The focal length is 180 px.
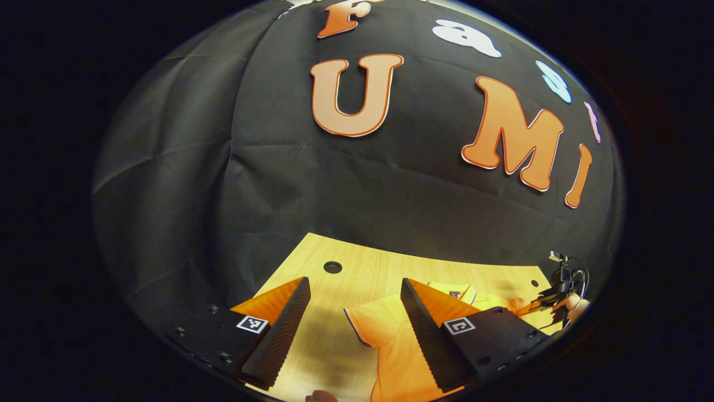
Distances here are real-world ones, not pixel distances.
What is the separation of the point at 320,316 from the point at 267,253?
42.8 centimetres

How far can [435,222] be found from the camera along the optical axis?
0.533m

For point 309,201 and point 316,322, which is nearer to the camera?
point 316,322

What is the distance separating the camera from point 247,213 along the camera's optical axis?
58.2 centimetres

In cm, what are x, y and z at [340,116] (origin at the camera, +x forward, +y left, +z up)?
(45.6, 4.7, 29.3)

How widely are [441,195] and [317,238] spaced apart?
0.450 metres

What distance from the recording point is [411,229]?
0.566 metres

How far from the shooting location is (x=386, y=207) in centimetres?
55.2

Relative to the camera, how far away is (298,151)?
532 millimetres

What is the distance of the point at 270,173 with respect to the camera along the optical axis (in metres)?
0.548

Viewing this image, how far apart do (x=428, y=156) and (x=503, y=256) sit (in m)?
0.563

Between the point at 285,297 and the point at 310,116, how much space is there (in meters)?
0.551

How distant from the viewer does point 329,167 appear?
0.544 m

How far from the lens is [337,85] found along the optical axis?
408 millimetres

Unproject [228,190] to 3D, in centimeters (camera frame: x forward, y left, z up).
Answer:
(52.9, 46.7, 6.7)

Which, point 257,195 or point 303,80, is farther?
point 257,195

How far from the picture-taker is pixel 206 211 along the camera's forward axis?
1.529 feet

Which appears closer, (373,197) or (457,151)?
(457,151)

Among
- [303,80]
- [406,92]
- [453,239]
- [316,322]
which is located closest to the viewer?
[316,322]

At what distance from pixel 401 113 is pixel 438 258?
565 mm

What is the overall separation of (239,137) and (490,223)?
0.913m

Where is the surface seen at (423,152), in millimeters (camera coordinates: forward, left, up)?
(437, -178, 165)

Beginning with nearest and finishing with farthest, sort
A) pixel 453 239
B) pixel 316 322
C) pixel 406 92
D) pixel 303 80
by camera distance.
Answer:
pixel 316 322
pixel 406 92
pixel 303 80
pixel 453 239
